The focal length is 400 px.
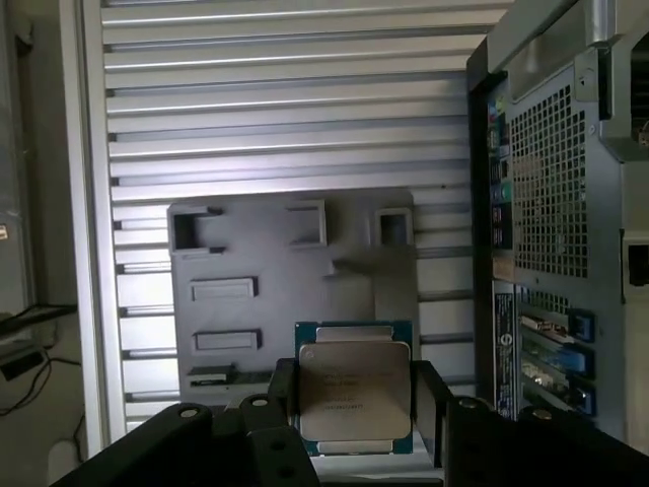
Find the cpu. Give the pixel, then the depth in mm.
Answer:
(354,390), 137 mm

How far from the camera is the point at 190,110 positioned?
35.3 centimetres

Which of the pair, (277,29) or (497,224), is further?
(277,29)

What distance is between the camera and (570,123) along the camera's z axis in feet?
0.735

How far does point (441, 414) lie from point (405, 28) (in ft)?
1.117

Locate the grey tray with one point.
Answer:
(273, 336)

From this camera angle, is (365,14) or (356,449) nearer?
(356,449)

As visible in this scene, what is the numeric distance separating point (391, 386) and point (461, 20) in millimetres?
339

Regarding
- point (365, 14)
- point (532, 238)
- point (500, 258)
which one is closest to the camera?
point (532, 238)

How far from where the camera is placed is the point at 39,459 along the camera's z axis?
3.962ft

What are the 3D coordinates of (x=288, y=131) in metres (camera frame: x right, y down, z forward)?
(-0.031, -0.103, 0.353)

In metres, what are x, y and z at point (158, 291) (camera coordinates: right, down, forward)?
(-0.148, 0.039, 0.357)

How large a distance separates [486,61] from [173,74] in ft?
0.861

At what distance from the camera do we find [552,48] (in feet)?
0.778

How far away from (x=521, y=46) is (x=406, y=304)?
21.2 centimetres

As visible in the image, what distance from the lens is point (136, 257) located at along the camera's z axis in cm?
35.7

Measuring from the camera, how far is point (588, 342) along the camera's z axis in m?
0.212

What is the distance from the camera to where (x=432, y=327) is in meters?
0.359

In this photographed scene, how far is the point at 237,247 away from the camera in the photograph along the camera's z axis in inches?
13.77
